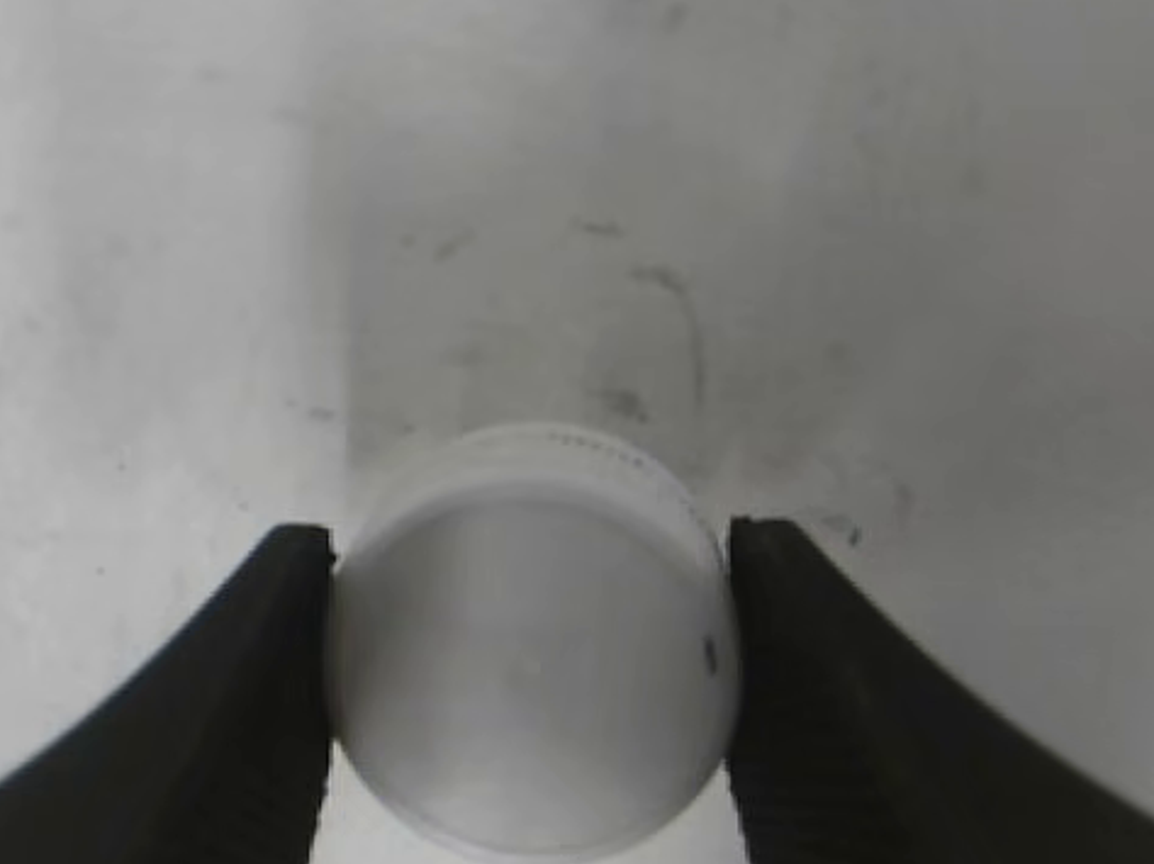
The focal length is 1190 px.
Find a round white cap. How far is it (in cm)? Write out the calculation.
Location: (534, 643)
Endpoints: (534, 422), (534, 857)
Span in the image = 857 − 422 = 435 px
True span ≈ 4.1 cm
Distance = focal length × true span / span in the image = 1190 × 4.1 / 435 = 11.2 cm
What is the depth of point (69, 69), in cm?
12.5
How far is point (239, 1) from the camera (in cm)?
12.2
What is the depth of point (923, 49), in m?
0.117
